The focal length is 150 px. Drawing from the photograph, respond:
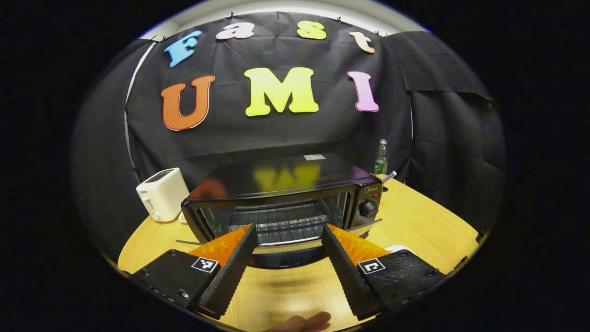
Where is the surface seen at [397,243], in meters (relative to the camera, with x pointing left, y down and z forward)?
(-0.236, 0.189, 0.231)

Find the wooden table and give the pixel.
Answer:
(428, 216)

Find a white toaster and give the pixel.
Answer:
(161, 193)

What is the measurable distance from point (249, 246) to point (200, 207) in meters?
0.104

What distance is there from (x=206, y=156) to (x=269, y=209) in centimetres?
41.9

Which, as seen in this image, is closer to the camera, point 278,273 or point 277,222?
point 278,273

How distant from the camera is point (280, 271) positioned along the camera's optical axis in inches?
8.45

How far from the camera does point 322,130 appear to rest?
0.624m

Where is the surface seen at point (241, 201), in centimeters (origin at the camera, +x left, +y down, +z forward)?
(6.5, 4.5, 17.2)

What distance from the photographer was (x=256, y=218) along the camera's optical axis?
330 millimetres

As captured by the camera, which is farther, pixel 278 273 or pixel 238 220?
pixel 238 220

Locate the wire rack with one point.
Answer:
(277, 221)

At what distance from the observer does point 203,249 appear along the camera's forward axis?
0.085m

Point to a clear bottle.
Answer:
(380,157)

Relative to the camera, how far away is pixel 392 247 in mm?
222

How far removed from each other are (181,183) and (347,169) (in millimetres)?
569

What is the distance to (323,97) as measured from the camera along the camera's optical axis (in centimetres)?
58.5

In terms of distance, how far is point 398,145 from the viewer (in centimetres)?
70.4

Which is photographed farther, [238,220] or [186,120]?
[186,120]

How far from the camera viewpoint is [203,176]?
58.5cm

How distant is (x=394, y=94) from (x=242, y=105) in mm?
838
